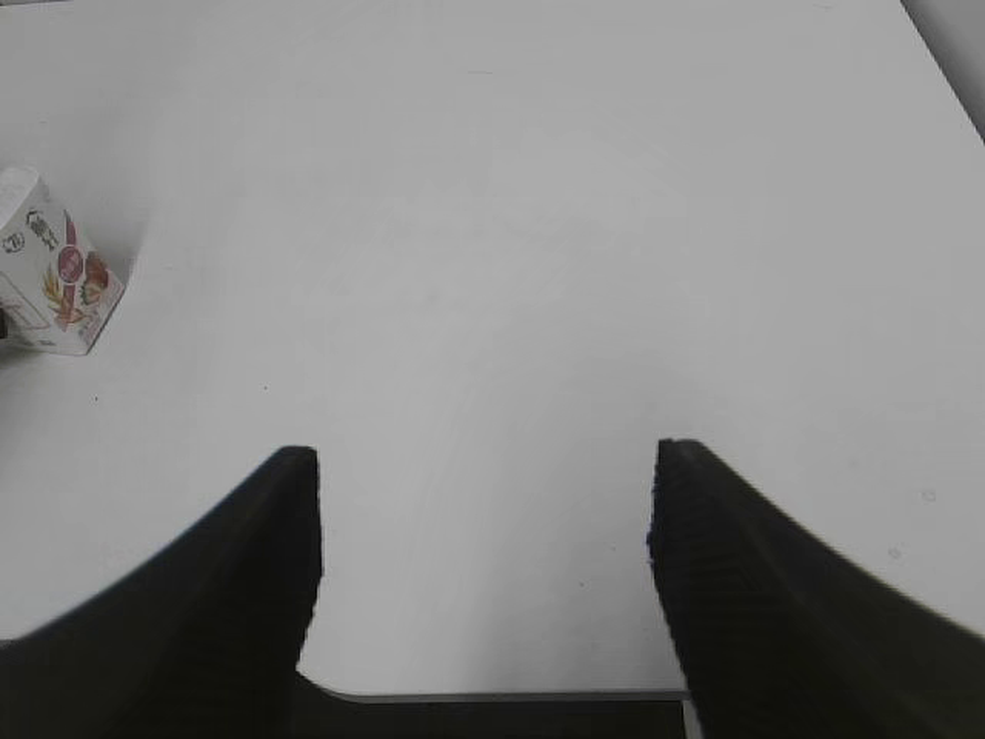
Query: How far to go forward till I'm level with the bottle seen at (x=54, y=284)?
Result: Along where the gripper points, the separation between its tips and the bottle seen at (x=54, y=284) is 0.27 m.
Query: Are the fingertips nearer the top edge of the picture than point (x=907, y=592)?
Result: Yes.
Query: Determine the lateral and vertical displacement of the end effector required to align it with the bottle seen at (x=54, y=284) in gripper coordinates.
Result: In the tool frame, pointing the fingers straight at the bottle seen at (x=54, y=284) calls for a shift of 0.22 m left and 0.06 m down.
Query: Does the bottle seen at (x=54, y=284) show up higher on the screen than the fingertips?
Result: Yes.
